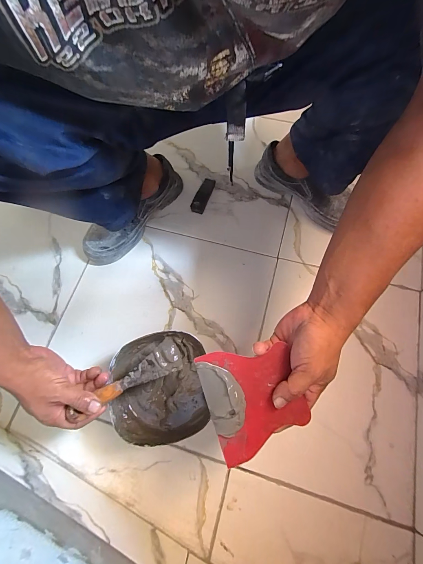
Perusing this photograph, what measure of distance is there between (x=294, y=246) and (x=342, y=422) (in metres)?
0.35

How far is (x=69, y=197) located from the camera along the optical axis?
0.39 m

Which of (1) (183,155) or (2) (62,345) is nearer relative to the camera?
(2) (62,345)

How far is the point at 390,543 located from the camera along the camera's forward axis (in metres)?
0.40

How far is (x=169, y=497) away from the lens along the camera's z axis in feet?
1.46

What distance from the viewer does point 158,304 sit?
574mm

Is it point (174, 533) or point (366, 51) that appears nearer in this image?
point (366, 51)

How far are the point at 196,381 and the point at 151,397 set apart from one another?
0.279 feet

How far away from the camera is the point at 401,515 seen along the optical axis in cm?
41.2

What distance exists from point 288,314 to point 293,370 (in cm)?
6.8

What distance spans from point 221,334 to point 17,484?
14.87 inches

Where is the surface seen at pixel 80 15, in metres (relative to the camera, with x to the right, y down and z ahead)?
(-0.082, -0.168, 0.171)

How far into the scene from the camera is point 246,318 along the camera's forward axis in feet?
1.81

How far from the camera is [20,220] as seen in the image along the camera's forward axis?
616 mm

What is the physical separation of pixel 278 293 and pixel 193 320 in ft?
0.60

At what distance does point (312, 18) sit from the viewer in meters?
0.20

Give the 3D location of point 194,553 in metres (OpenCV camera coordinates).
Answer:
(-0.025, 0.415, 0.416)

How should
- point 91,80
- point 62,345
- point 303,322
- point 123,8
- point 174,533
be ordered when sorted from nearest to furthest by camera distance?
point 123,8
point 91,80
point 303,322
point 174,533
point 62,345

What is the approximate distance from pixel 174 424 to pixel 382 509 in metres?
0.34

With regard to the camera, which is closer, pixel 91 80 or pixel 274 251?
pixel 91 80

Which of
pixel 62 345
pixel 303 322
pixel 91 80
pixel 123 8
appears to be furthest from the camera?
pixel 62 345

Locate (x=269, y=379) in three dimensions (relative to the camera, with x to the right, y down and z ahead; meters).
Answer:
(0.067, 0.113, 0.316)

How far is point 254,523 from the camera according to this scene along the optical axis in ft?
1.40
